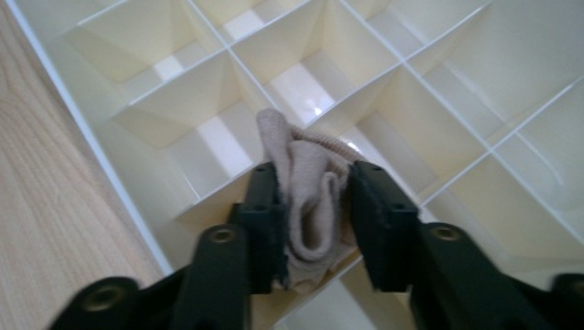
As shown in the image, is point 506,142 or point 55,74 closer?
point 55,74

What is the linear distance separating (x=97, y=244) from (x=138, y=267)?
0.028 metres

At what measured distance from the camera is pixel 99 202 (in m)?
0.174

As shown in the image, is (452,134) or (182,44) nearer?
(452,134)

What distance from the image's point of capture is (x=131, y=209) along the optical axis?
0.310 feet

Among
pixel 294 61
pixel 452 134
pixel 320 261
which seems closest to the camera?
pixel 320 261

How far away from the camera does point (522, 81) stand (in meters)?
0.162

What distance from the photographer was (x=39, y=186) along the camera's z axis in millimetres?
177

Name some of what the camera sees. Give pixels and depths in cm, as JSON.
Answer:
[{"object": "soft beige rolled-up sock", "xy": [310, 200], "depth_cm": 9.1}]

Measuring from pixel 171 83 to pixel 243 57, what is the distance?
0.130ft

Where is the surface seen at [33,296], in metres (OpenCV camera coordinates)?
(-0.138, 0.071, 0.159)

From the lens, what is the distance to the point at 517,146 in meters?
0.176

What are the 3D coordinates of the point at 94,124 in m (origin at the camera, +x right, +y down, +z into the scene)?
(-0.073, -0.015, 0.110)

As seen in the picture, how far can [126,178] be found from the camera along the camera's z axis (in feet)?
0.344

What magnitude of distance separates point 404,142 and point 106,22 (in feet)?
0.588

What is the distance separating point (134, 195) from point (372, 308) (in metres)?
0.126

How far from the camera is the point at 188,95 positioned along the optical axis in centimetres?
15.6

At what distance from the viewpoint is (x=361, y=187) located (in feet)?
0.290
